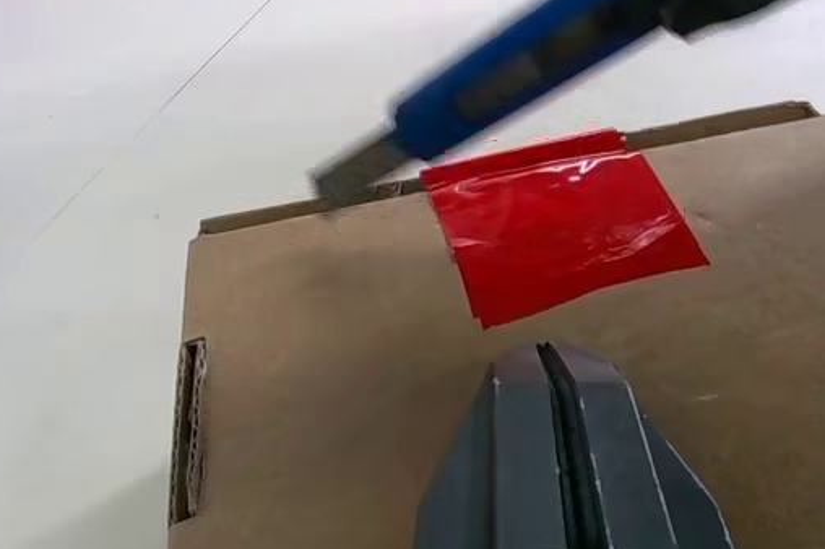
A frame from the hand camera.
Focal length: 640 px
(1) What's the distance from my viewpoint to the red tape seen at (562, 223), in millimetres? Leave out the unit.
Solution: 137
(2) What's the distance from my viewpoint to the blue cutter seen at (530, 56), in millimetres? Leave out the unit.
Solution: 127
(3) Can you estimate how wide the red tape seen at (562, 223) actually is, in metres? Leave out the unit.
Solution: 0.049
